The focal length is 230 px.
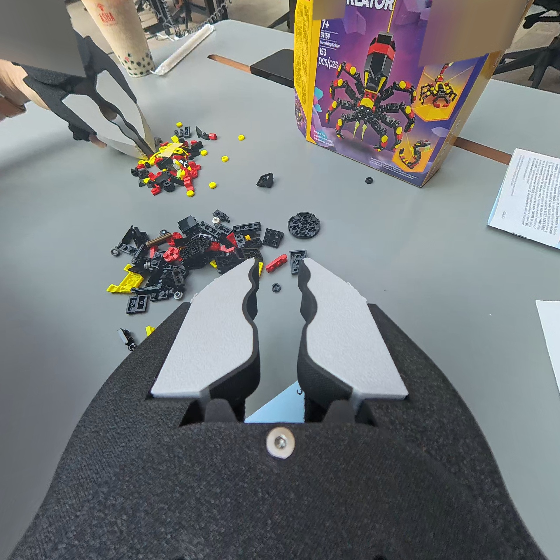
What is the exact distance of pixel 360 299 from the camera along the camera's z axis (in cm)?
9.6

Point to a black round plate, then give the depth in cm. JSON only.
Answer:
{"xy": [304, 225], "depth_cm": 23.6}

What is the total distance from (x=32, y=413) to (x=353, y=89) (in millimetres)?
387

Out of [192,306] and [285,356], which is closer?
[192,306]

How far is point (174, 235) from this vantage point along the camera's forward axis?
243 mm

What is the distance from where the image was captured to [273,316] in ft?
0.639

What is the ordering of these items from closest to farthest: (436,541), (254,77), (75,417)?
(436,541)
(75,417)
(254,77)

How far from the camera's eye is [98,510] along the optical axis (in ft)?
0.132

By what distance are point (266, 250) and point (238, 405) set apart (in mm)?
134

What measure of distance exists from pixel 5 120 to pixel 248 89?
0.444 metres

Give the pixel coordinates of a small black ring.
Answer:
[275, 287]

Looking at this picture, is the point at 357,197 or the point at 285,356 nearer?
the point at 285,356

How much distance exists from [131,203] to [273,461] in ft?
1.048

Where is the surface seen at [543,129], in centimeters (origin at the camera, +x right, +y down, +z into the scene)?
(31.1, -17.7, 27.7)

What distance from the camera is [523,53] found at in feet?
4.739

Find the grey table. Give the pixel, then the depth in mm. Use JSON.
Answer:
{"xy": [394, 257], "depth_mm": 212}

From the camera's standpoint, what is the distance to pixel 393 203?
0.797ft

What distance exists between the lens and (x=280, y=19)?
7.786 ft

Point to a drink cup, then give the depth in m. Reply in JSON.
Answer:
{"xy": [127, 36], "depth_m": 0.413}

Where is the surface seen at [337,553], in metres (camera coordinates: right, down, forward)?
(0.009, 0.043, 0.037)

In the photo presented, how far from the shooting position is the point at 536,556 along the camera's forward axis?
39 millimetres
